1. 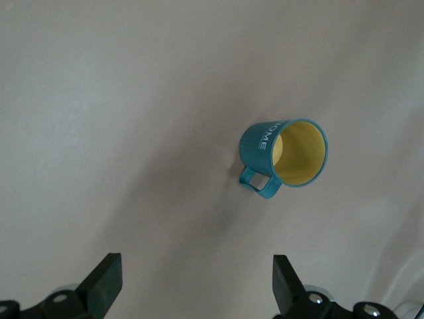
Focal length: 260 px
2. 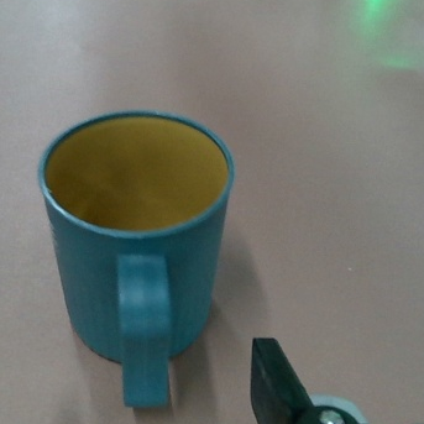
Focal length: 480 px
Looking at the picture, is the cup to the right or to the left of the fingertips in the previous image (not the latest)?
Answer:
Right
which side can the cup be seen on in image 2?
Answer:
Left
